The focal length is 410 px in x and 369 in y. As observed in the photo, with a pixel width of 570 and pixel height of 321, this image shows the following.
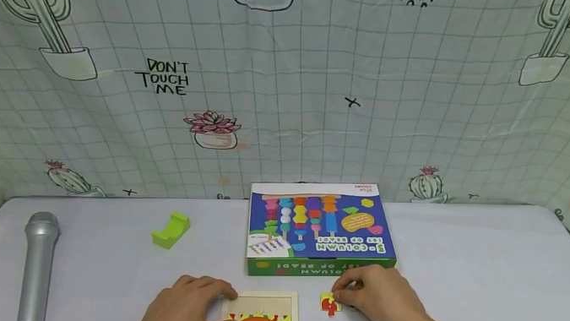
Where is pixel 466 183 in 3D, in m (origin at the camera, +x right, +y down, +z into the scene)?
(0.312, 0.045, 0.711)

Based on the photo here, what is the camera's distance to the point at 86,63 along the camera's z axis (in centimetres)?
51.6

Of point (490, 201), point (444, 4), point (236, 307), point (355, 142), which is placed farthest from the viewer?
point (490, 201)

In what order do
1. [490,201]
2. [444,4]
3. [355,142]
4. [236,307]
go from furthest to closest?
[490,201]
[355,142]
[236,307]
[444,4]

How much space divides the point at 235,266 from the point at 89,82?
1.192 feet

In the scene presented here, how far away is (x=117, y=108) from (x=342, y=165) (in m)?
0.362

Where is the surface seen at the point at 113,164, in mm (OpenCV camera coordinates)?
(-279, 7, 667)

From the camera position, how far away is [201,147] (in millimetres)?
653

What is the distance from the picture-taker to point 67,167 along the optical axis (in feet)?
2.173

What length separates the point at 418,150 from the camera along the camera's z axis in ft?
2.149

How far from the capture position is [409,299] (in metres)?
0.515

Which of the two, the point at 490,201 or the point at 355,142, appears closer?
the point at 355,142

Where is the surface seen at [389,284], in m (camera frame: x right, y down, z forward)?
(0.135, 0.178, 0.530)

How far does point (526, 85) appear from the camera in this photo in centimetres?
56.7

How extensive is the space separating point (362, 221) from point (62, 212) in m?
0.508

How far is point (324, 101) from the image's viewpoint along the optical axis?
59.0cm

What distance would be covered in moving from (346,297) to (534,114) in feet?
1.311

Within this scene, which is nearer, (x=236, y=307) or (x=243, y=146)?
(x=236, y=307)

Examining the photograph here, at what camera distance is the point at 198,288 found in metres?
0.532

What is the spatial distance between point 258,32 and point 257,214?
311 millimetres

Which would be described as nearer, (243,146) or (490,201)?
(243,146)

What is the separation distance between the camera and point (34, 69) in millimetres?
524

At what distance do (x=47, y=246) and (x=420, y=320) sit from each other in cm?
54.6
